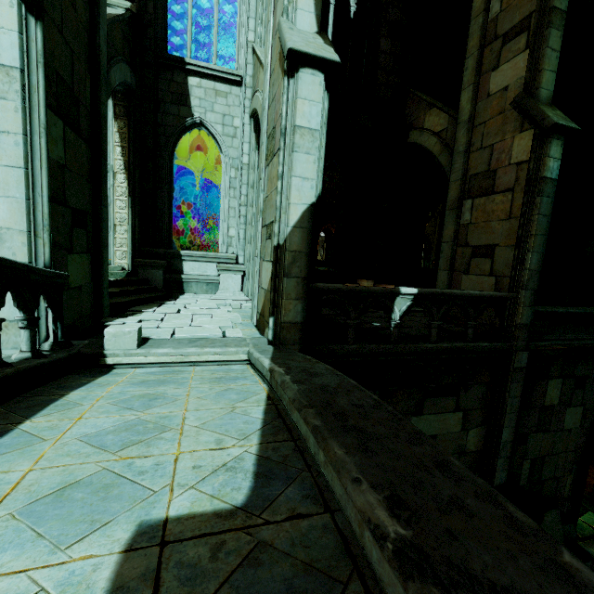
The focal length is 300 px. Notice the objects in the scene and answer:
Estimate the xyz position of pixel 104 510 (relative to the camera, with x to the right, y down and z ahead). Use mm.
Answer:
(-1087, 1202, 1676)

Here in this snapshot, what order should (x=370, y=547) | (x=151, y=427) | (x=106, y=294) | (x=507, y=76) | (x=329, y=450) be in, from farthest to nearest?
(x=507, y=76), (x=106, y=294), (x=151, y=427), (x=329, y=450), (x=370, y=547)

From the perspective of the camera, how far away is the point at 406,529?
1301 mm

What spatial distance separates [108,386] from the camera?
3740 mm

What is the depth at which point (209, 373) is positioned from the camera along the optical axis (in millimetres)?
4656

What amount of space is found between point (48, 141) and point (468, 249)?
948cm

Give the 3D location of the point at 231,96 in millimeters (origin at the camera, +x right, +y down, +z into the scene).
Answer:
(-2255, -6892, 10234)

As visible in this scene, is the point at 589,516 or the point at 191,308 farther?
the point at 589,516

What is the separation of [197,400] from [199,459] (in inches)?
46.7

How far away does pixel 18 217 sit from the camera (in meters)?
4.13

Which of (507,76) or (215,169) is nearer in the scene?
(507,76)

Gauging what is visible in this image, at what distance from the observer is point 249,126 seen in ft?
34.1

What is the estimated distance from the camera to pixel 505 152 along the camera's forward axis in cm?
744

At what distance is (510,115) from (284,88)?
19.8 ft

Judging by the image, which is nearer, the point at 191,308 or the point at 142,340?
the point at 142,340

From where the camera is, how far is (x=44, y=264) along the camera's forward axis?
4418mm

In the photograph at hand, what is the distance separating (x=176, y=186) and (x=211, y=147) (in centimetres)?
311

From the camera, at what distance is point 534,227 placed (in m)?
6.84

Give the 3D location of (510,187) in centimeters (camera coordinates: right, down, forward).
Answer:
(523, -268, 730)

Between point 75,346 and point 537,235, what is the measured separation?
965 cm

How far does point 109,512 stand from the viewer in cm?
166

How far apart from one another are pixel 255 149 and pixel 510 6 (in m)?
7.64

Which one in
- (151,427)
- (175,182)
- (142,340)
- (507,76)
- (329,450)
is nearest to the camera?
(329,450)
